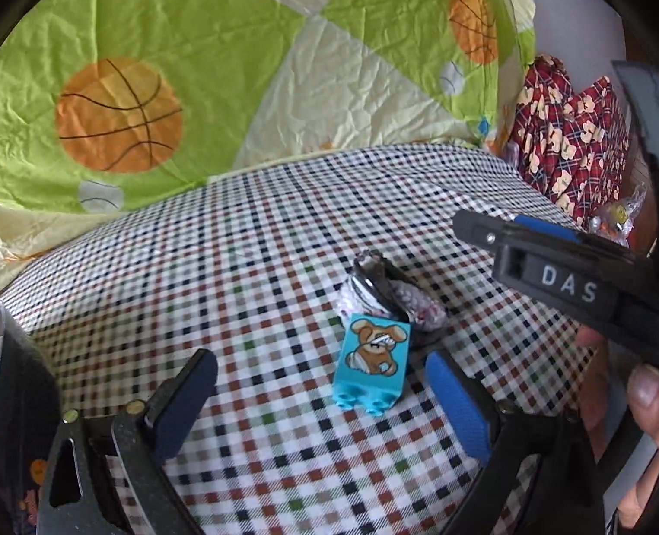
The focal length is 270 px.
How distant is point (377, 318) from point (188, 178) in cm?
29.5

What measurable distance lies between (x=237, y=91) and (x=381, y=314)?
11.14 inches

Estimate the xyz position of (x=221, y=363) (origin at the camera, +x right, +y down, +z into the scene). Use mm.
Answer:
(-65, 57, 142)

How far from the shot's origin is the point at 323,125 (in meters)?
0.327

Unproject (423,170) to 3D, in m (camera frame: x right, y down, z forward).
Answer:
(0.128, -0.132, 0.326)

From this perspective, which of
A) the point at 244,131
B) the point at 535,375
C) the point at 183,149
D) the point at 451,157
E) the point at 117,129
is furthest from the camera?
the point at 451,157

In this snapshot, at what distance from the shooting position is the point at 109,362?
130 mm

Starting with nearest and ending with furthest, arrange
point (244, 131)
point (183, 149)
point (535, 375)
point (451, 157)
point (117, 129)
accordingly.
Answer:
point (535, 375) → point (117, 129) → point (183, 149) → point (244, 131) → point (451, 157)

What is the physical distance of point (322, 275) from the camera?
0.636 feet

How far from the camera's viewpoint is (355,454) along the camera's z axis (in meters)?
0.106

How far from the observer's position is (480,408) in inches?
2.59

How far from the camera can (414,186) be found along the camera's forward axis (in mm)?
297

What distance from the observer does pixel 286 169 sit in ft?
1.081

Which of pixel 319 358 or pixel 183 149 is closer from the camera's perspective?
pixel 319 358

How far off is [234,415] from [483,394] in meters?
0.120

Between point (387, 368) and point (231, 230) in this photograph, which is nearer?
point (387, 368)

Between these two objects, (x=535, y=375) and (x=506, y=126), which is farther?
(x=506, y=126)

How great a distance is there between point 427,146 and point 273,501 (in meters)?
0.458

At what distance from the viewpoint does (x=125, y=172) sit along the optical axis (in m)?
0.232

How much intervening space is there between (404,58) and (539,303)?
0.356 meters

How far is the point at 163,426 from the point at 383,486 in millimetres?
102

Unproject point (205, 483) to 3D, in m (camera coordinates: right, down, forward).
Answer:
(-0.062, 0.108, 0.088)

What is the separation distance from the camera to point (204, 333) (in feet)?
0.510
